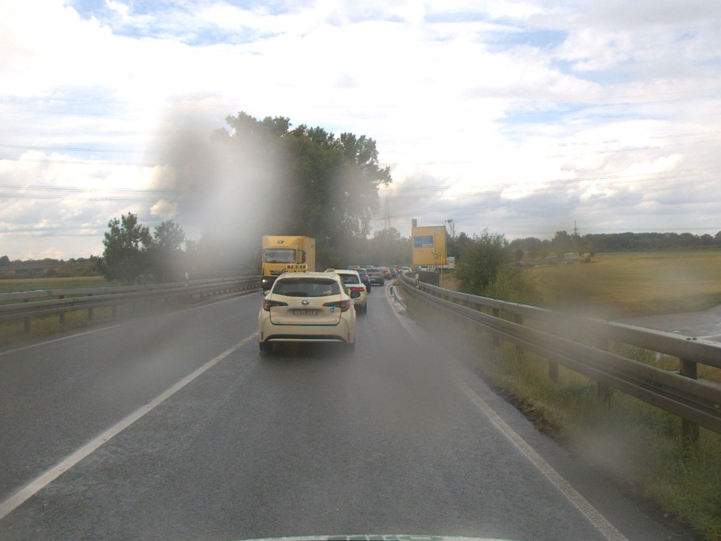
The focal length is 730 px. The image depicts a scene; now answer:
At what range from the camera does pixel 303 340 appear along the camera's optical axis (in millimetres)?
12327

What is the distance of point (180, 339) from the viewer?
50.9 ft

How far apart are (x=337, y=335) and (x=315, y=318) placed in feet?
1.52

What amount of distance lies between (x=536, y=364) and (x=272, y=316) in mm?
4397

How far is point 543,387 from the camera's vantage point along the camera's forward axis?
908 cm

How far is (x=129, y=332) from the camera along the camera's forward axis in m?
17.0

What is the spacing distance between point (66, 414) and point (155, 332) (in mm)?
9514

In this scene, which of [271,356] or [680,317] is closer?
[271,356]

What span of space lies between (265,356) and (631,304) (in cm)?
6689

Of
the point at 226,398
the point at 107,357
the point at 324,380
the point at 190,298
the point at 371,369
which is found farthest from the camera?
the point at 190,298

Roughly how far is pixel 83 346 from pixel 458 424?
929 centimetres

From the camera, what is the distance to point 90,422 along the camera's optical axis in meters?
7.27

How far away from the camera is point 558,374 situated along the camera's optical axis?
10002 millimetres

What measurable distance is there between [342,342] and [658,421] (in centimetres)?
631

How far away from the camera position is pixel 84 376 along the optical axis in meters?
10.4

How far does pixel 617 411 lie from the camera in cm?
749

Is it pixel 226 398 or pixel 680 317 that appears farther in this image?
pixel 680 317

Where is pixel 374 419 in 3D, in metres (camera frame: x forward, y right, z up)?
(7.49, 0.14, -1.45)

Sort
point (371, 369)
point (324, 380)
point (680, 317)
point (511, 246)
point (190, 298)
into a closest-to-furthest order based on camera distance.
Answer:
point (324, 380) < point (371, 369) < point (511, 246) < point (190, 298) < point (680, 317)

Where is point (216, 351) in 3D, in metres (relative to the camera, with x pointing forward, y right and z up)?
(13.23, -2.63, -1.41)

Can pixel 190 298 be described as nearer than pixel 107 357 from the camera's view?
No

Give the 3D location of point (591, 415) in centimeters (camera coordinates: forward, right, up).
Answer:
(728, 230, -137)

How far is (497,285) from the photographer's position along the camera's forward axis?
81.4 feet
